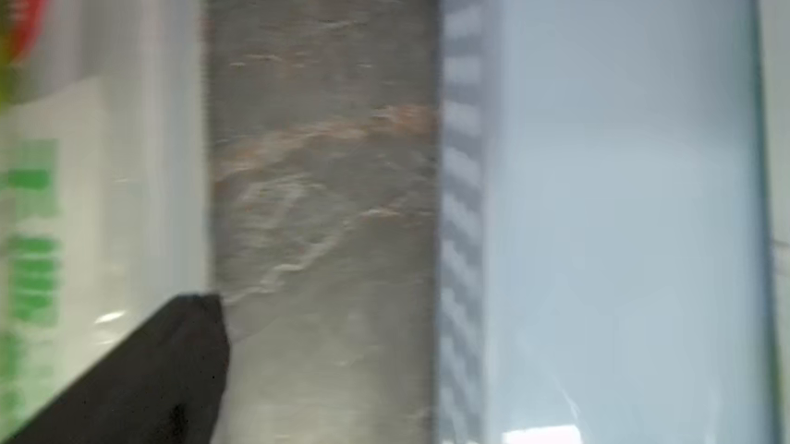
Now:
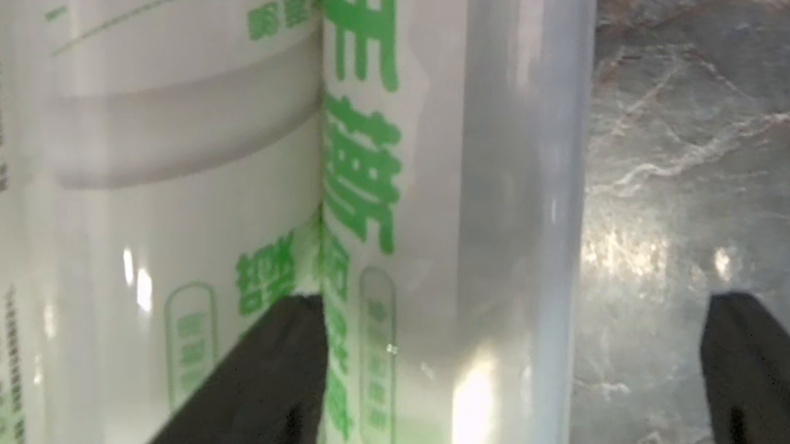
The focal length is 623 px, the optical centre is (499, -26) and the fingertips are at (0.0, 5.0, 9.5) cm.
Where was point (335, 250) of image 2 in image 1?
[14, 344]
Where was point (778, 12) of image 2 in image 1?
[359, 142]
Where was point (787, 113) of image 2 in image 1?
[376, 208]
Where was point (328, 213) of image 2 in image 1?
[10, 320]
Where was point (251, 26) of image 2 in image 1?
out of view
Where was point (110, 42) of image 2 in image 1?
out of view
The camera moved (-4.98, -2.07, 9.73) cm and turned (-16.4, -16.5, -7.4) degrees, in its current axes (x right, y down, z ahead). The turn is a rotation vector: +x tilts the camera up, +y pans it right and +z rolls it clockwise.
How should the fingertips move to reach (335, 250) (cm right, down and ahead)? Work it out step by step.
Same point in image 1: (14, 344)
Lens distortion: small
With the camera's turn undone = (14, 344) rotated by (16.4, 16.5, 7.4) degrees = (262, 59)
Disparity in y = 59 − 250 = -191 px
Pixels from centre = 59 − (-26) = 85 px
Depth = (focal length × move down − pixels from centre × move ahead) ÷ disparity = (623 × (-2.07) − 85 × 9.73) ÷ (-191) = (-1289.61 − 827.05) ÷ (-191) = -2116.66 ÷ (-191) = 11.1 cm
Right of the camera ≈ -2.9 cm
Down from the camera ≈ 4.6 cm
Offset = (right, down, depth) − fingertips = (-2.9, 4.6, 11.1) − (0.0, 5.0, 9.5) = (-2.9, -0.4, 1.6) cm
Between the fingers? no
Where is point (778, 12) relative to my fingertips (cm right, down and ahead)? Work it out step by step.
Same point in image 1: (359, 142)
Lens distortion: small
With the camera's turn undone = (359, 142) rotated by (16.4, 16.5, 7.4) degrees = (535, -50)
Disparity in x = 535 − 778 = -243 px
Pixels from centre = 535 − 499 = 36 px
Depth = (focal length × move right − pixels from centre × move ahead) ÷ disparity = (623 × (-4.98) − 36 × 9.73) ÷ (-243) = (-3102.54 − 350.28) ÷ (-243) = -3452.82 ÷ (-243) = 14.2 cm
Right of the camera = (x − centre x) × depth ÷ focal length = (778 − 499) × 14.2 ÷ 623 = 6.4 cm
Down from the camera = (y − centre y) × depth ÷ focal length = (12 − (-26)) × 14.2 ÷ 623 = 0.9 cm
Offset = (right, down, depth) − fingertips = (6.4, 0.9, 14.2) − (0.0, 5.0, 9.5) = (6.4, -4.1, 4.7) cm
Between the fingers? no
